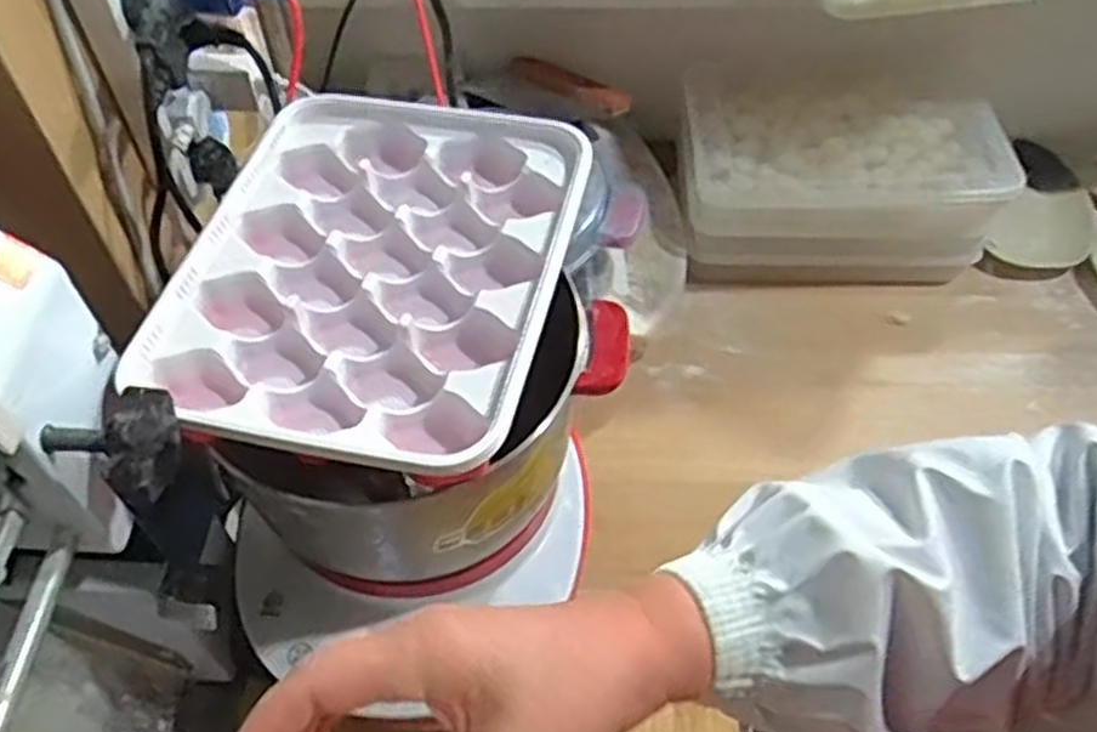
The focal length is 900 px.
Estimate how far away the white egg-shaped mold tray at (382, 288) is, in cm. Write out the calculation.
Opposite edges: (150, 308), (524, 390)
Real size ≈ 23.6 cm
Size in pixels = √((524 − 150)² + (390 − 308)²) = 383 px
Depth = focal length × real size ÷ size in pixels = 900 × 23.6 ÷ 383 = 55.5 cm
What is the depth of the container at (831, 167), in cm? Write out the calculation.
Opposite edges: (679, 169), (1025, 185)
Real size ≈ 35.0 cm
Size in pixels = √((1025 − 679)² + (185 − 169)²) = 346 px
Depth = focal length × real size ÷ size in pixels = 900 × 35.0 ÷ 346 = 91.0 cm
